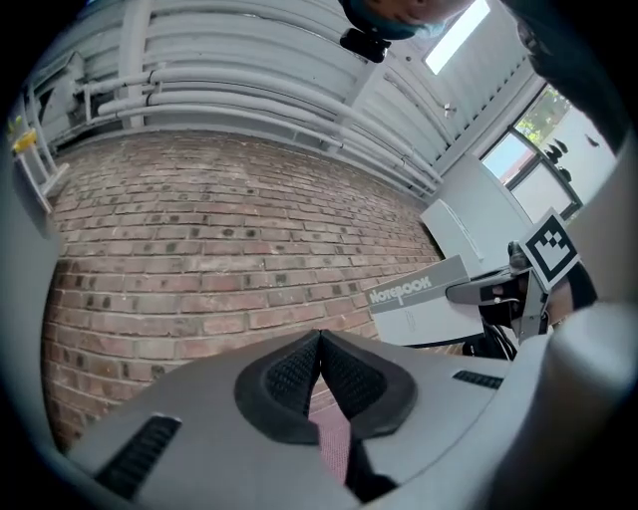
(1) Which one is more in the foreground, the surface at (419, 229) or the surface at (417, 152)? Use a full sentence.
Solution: From the camera's viewpoint, the closer of the surface at (419, 229) and the surface at (417, 152) is the surface at (419, 229).
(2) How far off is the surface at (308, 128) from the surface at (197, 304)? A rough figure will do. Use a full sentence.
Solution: Taking depth into account, the surface at (197, 304) and the surface at (308, 128) are 1323 mm apart.
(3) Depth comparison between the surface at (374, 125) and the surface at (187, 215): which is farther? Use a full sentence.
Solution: Of the two, the surface at (374, 125) and the surface at (187, 215), the farther is the surface at (374, 125).
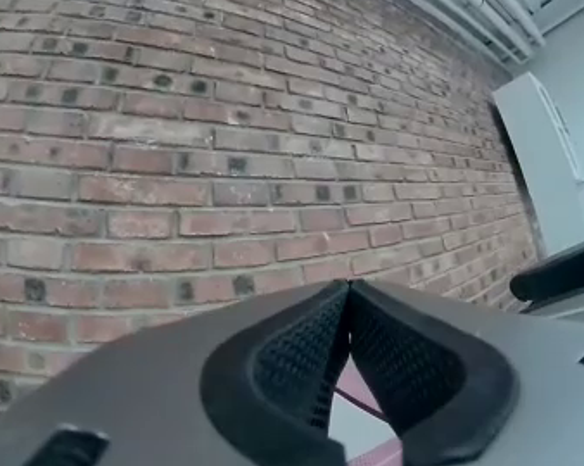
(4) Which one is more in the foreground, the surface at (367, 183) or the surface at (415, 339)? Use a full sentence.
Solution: From the camera's viewpoint, the closer of the surface at (367, 183) and the surface at (415, 339) is the surface at (415, 339).
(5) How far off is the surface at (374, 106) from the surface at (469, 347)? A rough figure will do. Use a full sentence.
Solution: Taking depth into account, the surface at (469, 347) and the surface at (374, 106) are 813 mm apart.
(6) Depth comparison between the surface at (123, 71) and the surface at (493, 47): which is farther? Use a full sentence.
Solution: Of the two, the surface at (123, 71) and the surface at (493, 47), the farther is the surface at (493, 47).
